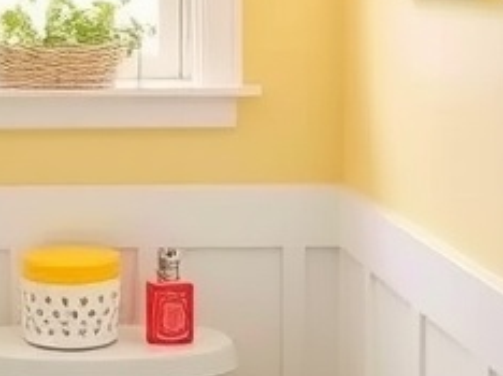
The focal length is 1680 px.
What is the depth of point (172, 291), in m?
2.840
